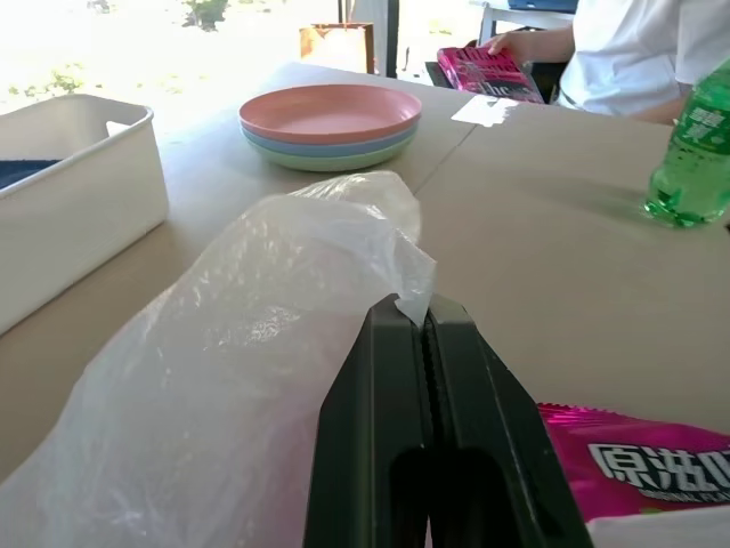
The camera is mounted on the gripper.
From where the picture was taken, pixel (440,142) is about 48.7 cm away.
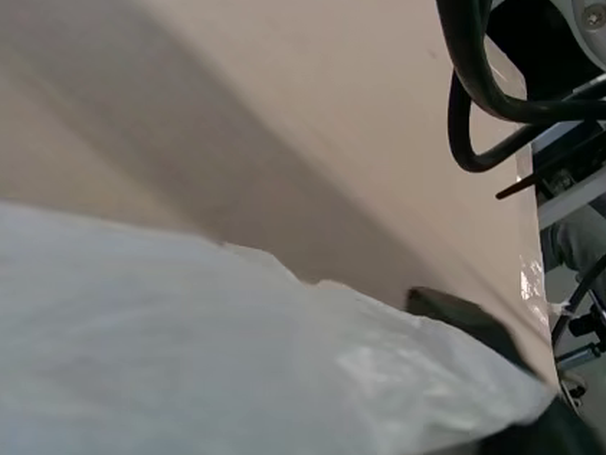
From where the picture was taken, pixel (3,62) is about 13.5 cm away.
